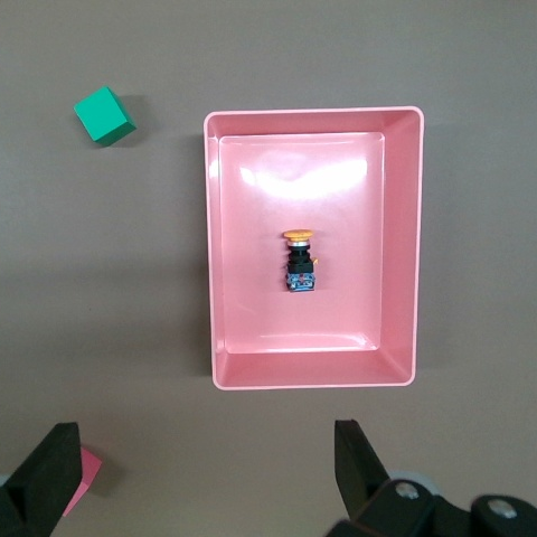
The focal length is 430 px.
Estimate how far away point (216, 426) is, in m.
0.634
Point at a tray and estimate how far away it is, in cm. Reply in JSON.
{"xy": [212, 246], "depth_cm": 51.4}
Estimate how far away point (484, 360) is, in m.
0.608
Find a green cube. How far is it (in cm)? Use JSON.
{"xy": [104, 115], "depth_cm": 52.3}
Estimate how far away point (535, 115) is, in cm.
55.5
